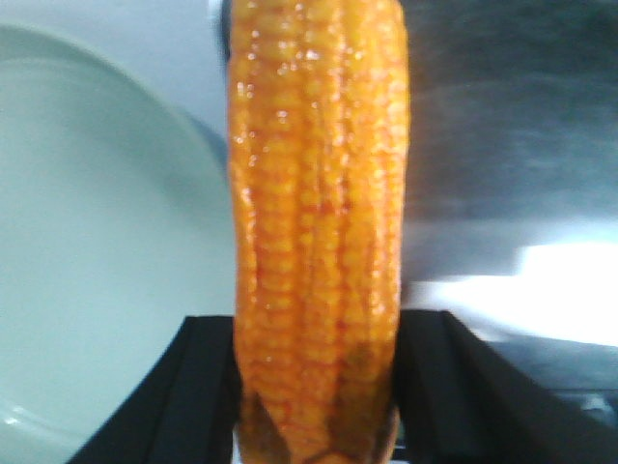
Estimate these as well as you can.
distance camera point (565,250)
Use metres. Answer in a sentence.

I'd say 0.144 meters.

In three-dimensional space, how far apart are point (565,250) and point (539,235) in metres? Tell me briefly.

Around 0.009 meters.

I'm wondering how far point (24,225) is from point (160,97). Use metres. Tell me briefly.

Close to 0.098 meters.

Looking at this photo, what's the depth of point (539,235) in metres? Tell me briefly.

Close to 0.145 meters.

